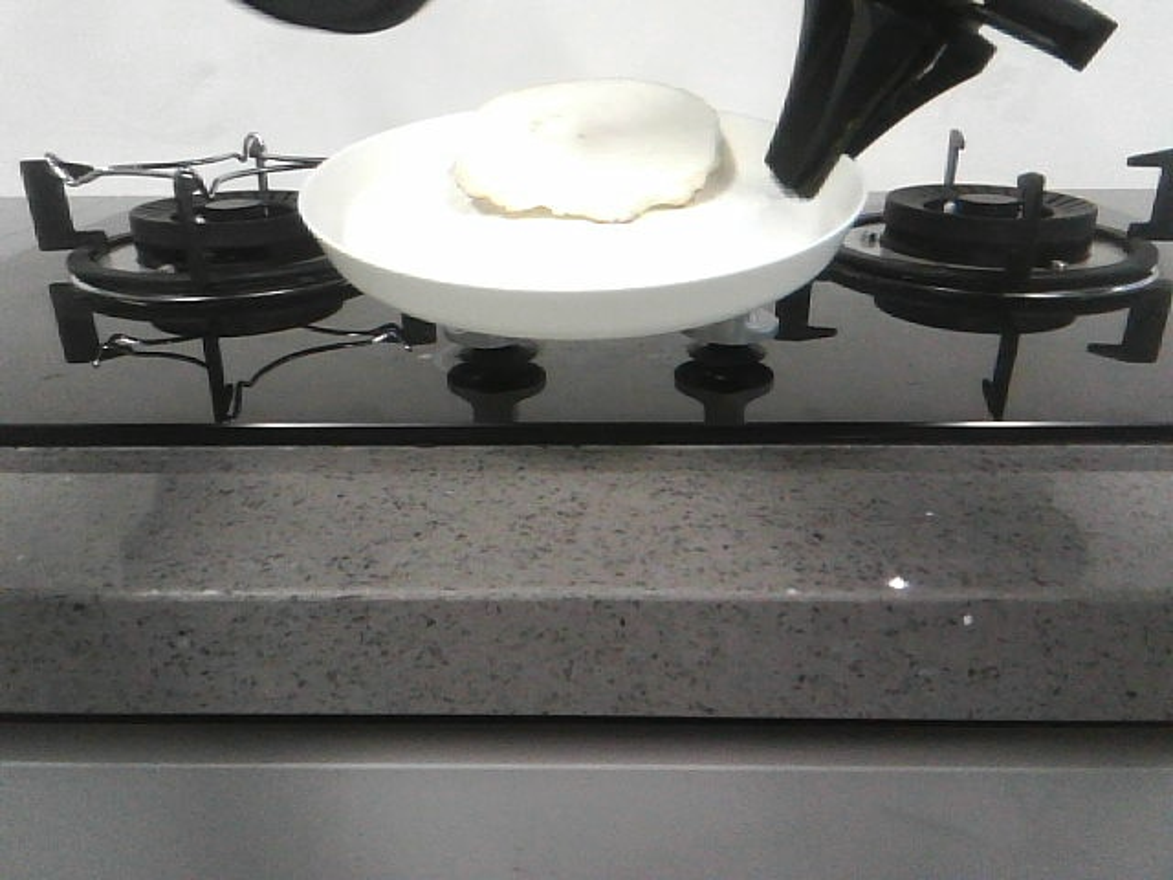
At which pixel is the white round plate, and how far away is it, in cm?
(383, 200), 33.9 cm
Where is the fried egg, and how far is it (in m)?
(569, 151), 0.328 m
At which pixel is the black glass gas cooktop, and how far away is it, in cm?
(873, 385), 48.6 cm
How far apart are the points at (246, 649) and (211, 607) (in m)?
0.015
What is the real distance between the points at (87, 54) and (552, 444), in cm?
68.4
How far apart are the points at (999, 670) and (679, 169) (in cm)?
19.4
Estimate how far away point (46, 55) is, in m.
0.758
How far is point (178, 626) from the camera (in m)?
0.236
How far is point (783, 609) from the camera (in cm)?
23.1
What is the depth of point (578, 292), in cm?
22.6
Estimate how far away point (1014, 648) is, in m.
0.234
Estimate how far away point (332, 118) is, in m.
0.768
